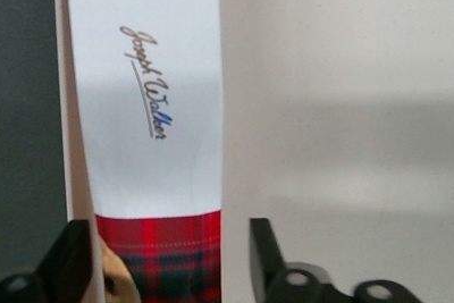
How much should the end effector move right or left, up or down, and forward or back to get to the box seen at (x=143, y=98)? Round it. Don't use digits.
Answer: Left: zero centimetres; up: six centimetres; back: four centimetres.
